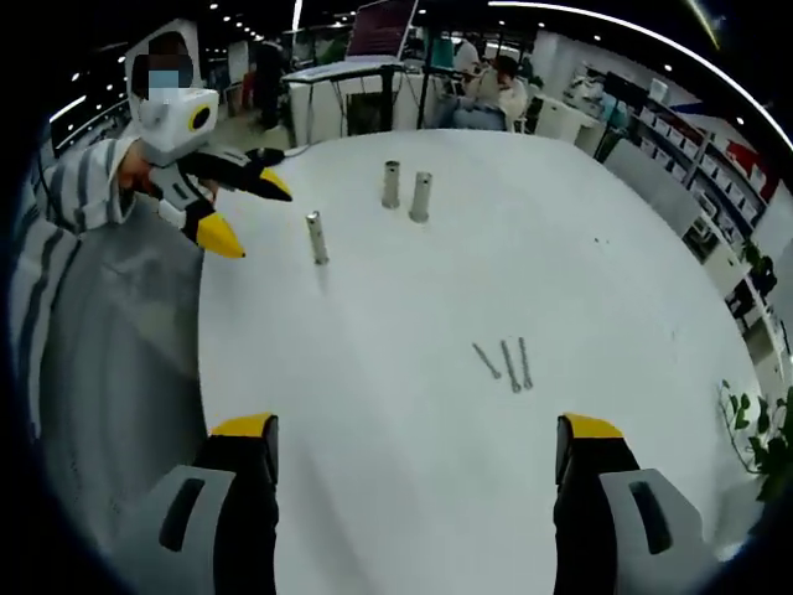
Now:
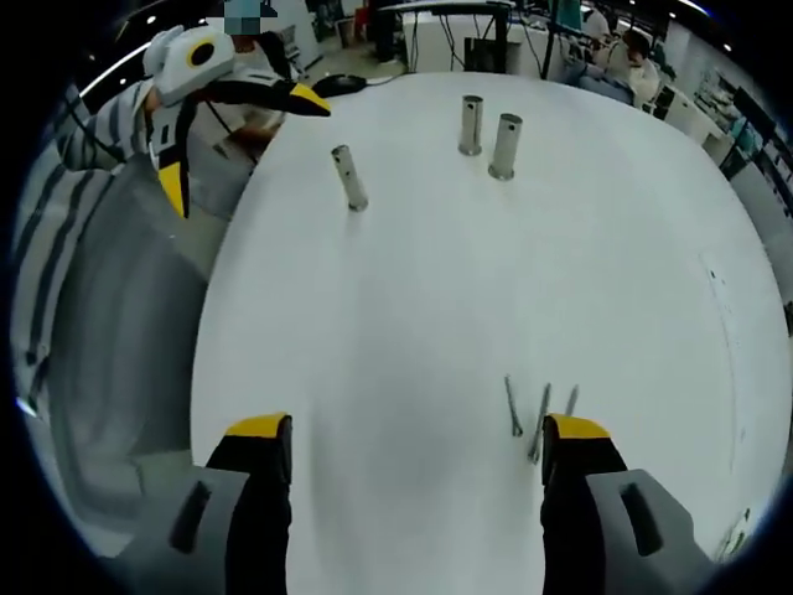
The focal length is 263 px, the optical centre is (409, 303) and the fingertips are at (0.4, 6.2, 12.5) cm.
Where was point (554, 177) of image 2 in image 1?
[459, 212]
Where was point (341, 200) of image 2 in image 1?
[305, 258]
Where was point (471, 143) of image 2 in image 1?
[393, 198]
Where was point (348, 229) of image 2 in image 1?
[320, 281]
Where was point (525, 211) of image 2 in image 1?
[445, 241]
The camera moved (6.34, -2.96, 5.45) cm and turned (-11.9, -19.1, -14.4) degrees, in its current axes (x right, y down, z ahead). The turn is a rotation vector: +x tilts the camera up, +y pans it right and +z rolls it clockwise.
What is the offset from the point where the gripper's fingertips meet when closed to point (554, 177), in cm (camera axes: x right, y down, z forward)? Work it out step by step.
Same point in image 1: (459, 212)
Lens distortion: too large to triangulate
Estimated depth ≈ 22.1 cm
Right of the camera ≈ 15.1 cm
Down from the camera ≈ -13.0 cm
From the fingertips = (right, down, depth) − fingertips = (15.1, -13.0, 22.1) − (0.4, 6.2, 12.5) = (14.7, -19.2, 9.6) cm
Would the fingertips close on that exact spot? no
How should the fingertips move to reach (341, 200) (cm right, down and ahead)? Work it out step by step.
Same point in image 1: (305, 258)
Lens distortion: small
Without the rotation = (305, 258) rotated by (11.9, 19.1, 14.4) degrees = (415, 190)
Shift in x = 415 − 341 = 74 px
Pixels from centre = 415 − 409 = 6 px
Depth = (focal length × move right − pixels from centre × move ahead) / shift = (263 × 6.34 − 6 × 5.45) / 74 = (1667.42 − 32.7) / 74 = 1634.72 / 74 = 22.1 cm
Right of the camera ≈ -6.2 cm
Down from the camera ≈ -9.4 cm
From the fingertips = (right, down, depth) − fingertips = (-6.2, -9.4, 22.1) − (0.4, 6.2, 12.5) = (-6.6, -15.6, 9.6) cm
Would the fingertips close on that exact spot? no
